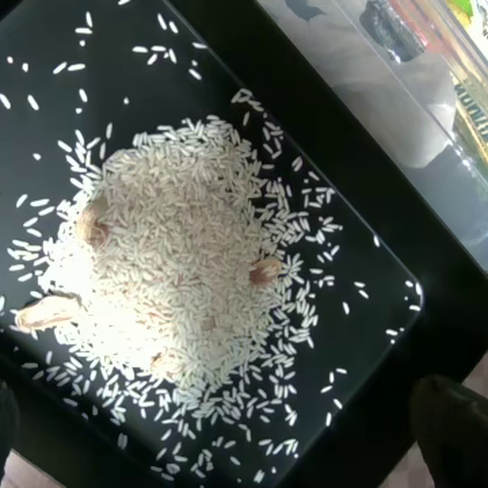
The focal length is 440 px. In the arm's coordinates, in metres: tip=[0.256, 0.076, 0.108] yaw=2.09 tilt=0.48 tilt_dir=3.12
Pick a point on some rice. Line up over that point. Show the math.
Rice: pixel (174, 265)
Spot straight below the gripper: (145, 306)
Error right in the image ≈ 0.013 m
Error up in the image ≈ 0.019 m
Image right, in the arm's axes = (cos(yaw), sin(yaw)) = (cos(2.09), sin(2.09)) = (-0.496, 0.868)
Image up, in the arm's axes = (-sin(yaw), cos(yaw)) = (-0.868, -0.496)
Move = error right * image right + error up * image up = 0.013 * (-0.496, 0.868) + 0.019 * (-0.868, -0.496) = (-0.023, 0.002) m
Target = tip + move = (0.256, 0.076) + (-0.023, 0.002) = (0.233, 0.078) m
Distance to move = sqrt((-0.023)^2 + 0.002^2) = 0.023 m
Lined up before moving (within 0.02 m)? 0.023 >= 0.02, so no
